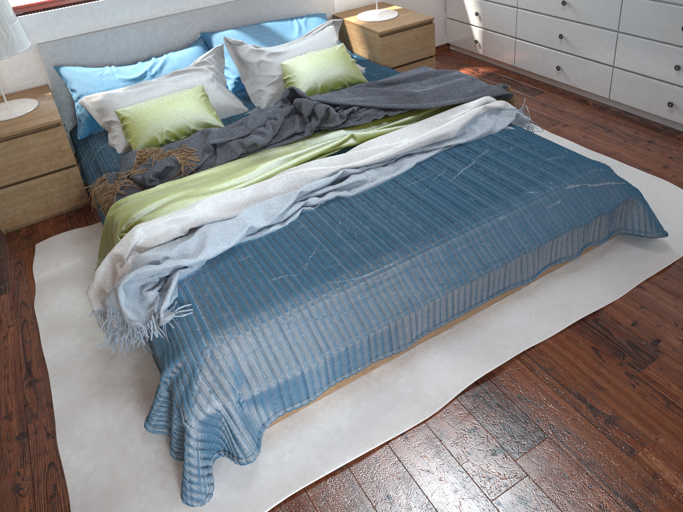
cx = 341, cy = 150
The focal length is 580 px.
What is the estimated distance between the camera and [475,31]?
4.36 meters

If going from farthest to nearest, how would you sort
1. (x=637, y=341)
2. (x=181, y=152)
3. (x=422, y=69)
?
1. (x=422, y=69)
2. (x=181, y=152)
3. (x=637, y=341)

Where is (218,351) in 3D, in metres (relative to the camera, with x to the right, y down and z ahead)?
(-0.36, 0.59, 1.73)

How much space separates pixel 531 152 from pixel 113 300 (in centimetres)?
178

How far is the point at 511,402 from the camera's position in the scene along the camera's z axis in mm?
1807

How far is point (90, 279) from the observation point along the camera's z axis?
251 cm

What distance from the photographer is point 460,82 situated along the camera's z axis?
297 cm

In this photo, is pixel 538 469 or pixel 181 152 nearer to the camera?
pixel 538 469

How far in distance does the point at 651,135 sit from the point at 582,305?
1500 millimetres

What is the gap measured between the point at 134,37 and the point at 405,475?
2.79 m

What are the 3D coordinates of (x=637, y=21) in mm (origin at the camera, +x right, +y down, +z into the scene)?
(1620, -709, 3187)

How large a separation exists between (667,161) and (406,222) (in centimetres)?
161

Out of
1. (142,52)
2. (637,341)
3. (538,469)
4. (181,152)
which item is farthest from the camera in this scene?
(142,52)

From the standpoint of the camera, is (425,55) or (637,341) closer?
(637,341)

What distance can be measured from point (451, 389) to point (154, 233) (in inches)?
46.1

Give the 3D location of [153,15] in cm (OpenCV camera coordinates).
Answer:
(-113, -81, 349)

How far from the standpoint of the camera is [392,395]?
1.86 meters

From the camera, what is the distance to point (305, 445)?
5.67ft

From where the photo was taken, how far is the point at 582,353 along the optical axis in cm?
195

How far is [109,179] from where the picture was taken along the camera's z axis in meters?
2.67

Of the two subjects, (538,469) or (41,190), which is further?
(41,190)

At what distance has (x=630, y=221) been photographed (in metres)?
2.36

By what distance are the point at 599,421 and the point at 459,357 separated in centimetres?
45
